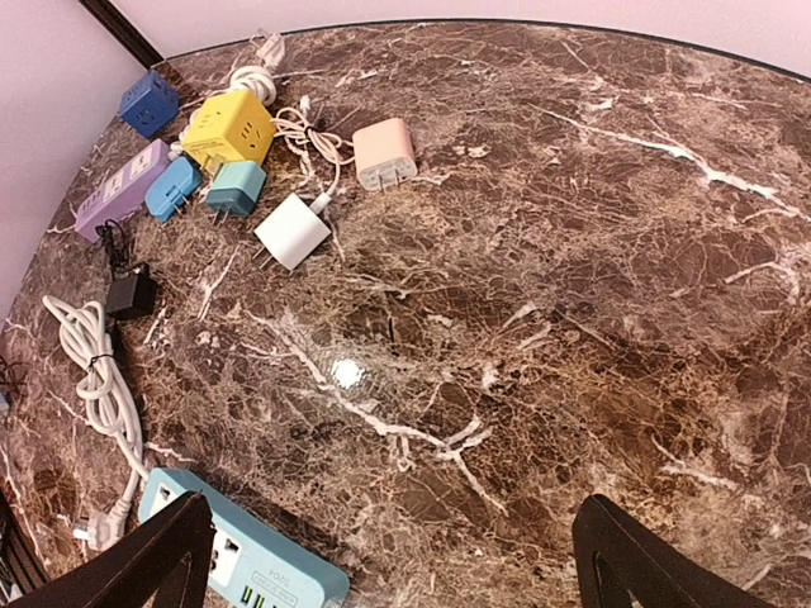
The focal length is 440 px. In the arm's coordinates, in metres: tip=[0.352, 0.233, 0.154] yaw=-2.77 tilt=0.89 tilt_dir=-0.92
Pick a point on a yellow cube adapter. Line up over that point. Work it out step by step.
Yellow cube adapter: pixel (232, 129)
Spot straight below the gripper: (481, 498)
Error right in the picture ≈ -0.177 m
Error up in the picture ≈ 0.279 m
Picture right, in the arm's axes = (cos(yaw), sin(yaw)) = (cos(-2.77), sin(-2.77)) = (-0.932, -0.363)
Picture up, in the arm's axes = (-sin(yaw), cos(yaw)) = (0.363, -0.932)
Move = error right · picture right + error up · picture up = -0.177 · (-0.932, -0.363) + 0.279 · (0.363, -0.932) = (0.266, -0.196) m
New position = tip + move = (0.352, 0.233) + (0.266, -0.196) = (0.618, 0.037) m
Length of the move = √(0.266² + (-0.196)²) = 0.330 m
Lined up before the move (within 0.02 m)? 0.330 ≥ 0.02, so no
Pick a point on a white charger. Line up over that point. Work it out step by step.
White charger: pixel (292, 233)
Spot straight below the gripper: (481, 498)
Error right in the picture ≈ -0.116 m
Error up in the picture ≈ 0.174 m
Picture right, in the arm's axes = (cos(yaw), sin(yaw)) = (cos(-2.77), sin(-2.77)) = (-0.932, -0.363)
Picture up, in the arm's axes = (-sin(yaw), cos(yaw)) = (0.363, -0.932)
Move = error right · picture right + error up · picture up = -0.116 · (-0.932, -0.363) + 0.174 · (0.363, -0.932) = (0.171, -0.120) m
New position = tip + move = (0.352, 0.233) + (0.171, -0.120) = (0.523, 0.113) m
Length of the move = √(0.171² + (-0.120)²) = 0.209 m
Lined up before the move (within 0.02 m)? 0.209 ≥ 0.02, so no
